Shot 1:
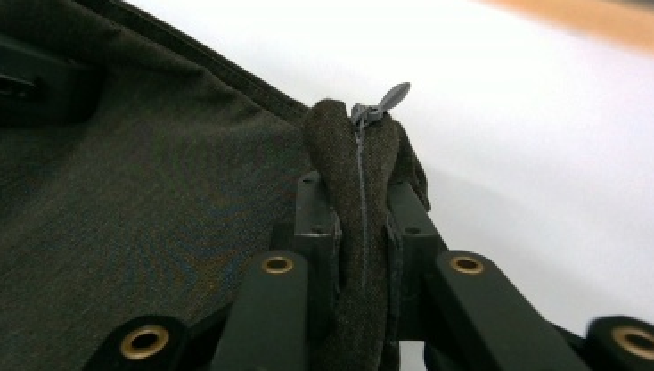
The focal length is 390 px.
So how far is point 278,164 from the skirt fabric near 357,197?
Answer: 5.9 cm.
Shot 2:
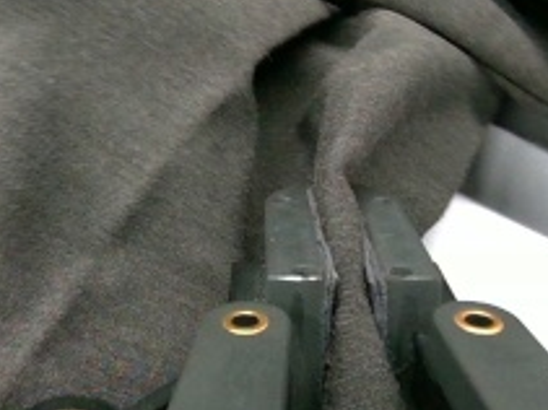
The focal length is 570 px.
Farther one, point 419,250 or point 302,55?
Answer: Point 302,55.
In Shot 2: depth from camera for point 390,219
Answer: 10.0 cm.
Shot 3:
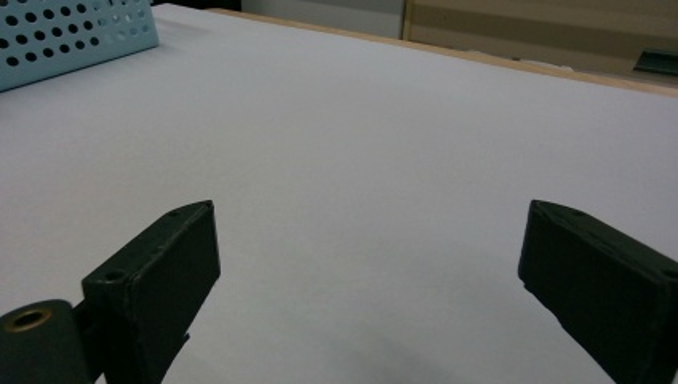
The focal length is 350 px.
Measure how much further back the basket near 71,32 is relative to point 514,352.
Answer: 20.9 cm.
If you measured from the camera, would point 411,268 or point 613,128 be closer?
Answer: Point 411,268.
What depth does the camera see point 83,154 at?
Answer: 24.0 cm.
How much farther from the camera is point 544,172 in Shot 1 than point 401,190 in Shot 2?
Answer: 6.4 cm.
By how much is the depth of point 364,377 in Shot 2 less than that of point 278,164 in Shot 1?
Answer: 5.9 cm.
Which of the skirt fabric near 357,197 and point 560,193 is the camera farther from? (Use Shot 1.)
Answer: Point 560,193.
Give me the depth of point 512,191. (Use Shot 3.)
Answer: 21.0 cm.
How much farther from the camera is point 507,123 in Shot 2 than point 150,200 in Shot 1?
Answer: 3.4 cm.
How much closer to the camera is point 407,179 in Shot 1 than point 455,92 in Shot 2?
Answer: 5.4 cm.
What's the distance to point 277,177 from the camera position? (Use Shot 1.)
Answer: 13.9 cm.
